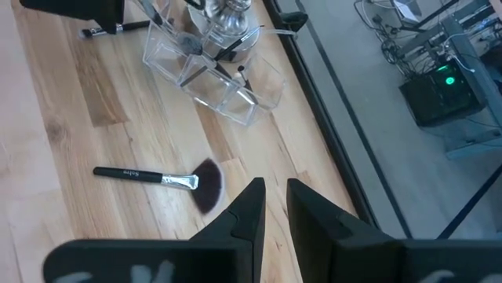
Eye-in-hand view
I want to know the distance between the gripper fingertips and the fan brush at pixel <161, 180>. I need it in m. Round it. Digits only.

0.23

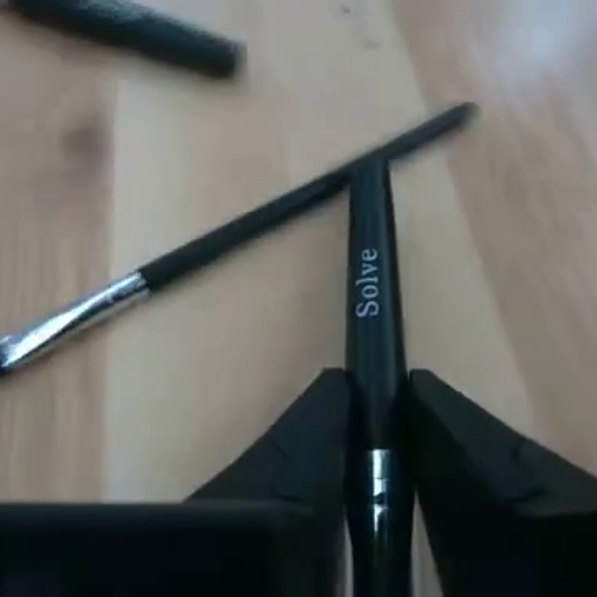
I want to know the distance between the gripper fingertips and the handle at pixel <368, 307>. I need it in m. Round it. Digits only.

0.02

